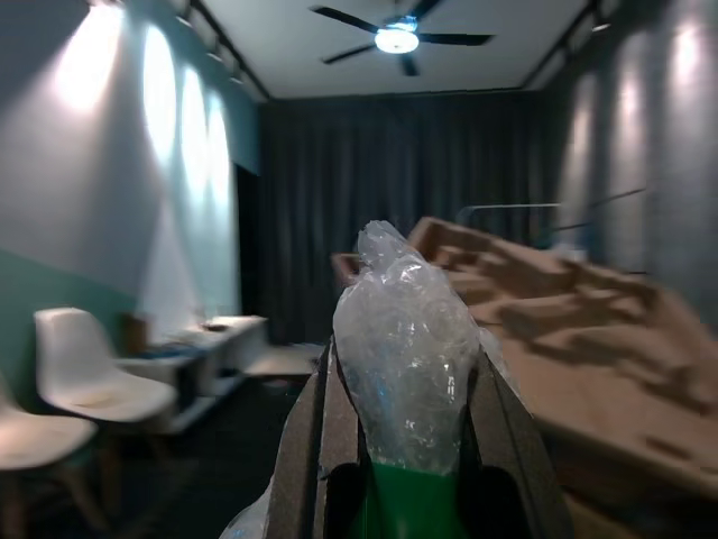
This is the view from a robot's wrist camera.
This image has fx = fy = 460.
Q1. What is the distance between the camera and the wrapper @ column 404, row 349?
[A] 0.08 m
[B] 0.04 m
A1. A

Q2. Camera distance of pixel column 290, row 485?
[A] 0.23 m
[B] 0.07 m
[C] 0.15 m
[D] 0.10 m
A2. B

Q3. Can you tell how far pixel column 449, row 445 is from the camera?
[A] 0.07 m
[B] 0.16 m
[C] 0.03 m
A3. A

Q4. Please compute the straight-line distance between pixel column 290, row 485 and the wrapper @ column 404, row 349. No need to be exact.
A4. 0.03 m

